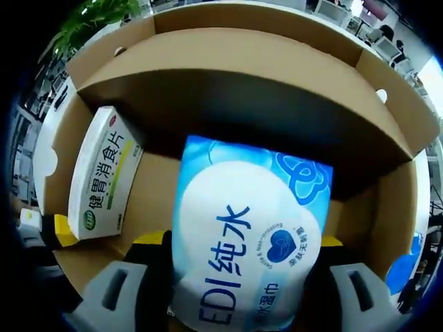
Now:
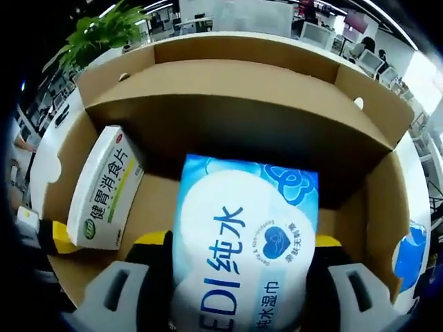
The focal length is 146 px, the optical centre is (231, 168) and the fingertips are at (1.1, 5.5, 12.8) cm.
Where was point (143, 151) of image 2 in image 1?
[141, 129]
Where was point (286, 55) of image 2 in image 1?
[300, 27]
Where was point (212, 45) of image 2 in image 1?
[218, 13]
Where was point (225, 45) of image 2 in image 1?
[232, 12]
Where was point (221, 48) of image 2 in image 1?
[227, 15]
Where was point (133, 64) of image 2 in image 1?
[130, 36]
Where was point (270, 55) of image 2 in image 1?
[283, 26]
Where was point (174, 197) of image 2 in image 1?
[175, 185]
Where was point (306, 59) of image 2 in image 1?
[322, 34]
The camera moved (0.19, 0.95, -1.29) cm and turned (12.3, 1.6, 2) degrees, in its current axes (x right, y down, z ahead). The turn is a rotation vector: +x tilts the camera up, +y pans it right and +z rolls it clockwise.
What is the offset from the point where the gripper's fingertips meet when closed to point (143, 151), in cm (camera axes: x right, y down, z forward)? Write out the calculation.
Match in image 1: (141, 129)
Lens distortion: too large to triangulate
Depth ~ 13.4 cm
Right of the camera ~ -9.4 cm
Down from the camera ~ -1.9 cm
From the fingertips = (right, down, depth) - fingertips = (-9.4, -1.9, 13.4) - (1.1, 5.5, 12.8) = (-10.5, -7.4, 0.6) cm
Between the fingers? no
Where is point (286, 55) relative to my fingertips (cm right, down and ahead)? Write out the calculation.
Match in image 1: (300, 27)
Lens distortion: too large to triangulate
Depth ~ 14.3 cm
Right of the camera ~ 7.5 cm
Down from the camera ~ -15.5 cm
From the fingertips = (right, down, depth) - fingertips = (7.5, -15.5, 14.3) - (1.1, 5.5, 12.8) = (6.4, -21.0, 1.5) cm
Between the fingers? no
